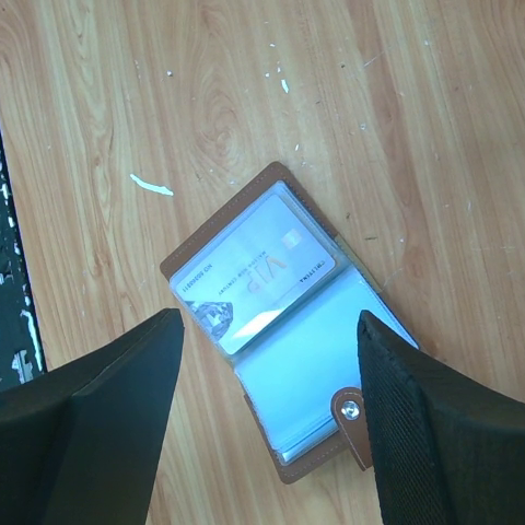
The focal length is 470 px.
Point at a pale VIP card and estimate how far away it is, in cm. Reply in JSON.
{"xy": [269, 261], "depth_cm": 27.2}
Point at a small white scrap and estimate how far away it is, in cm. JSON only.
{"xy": [143, 185], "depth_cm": 30.9}
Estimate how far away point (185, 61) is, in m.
0.30
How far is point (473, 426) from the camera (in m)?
0.06
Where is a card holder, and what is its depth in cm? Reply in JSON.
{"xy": [299, 322], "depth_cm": 26.9}
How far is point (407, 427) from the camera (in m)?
0.09
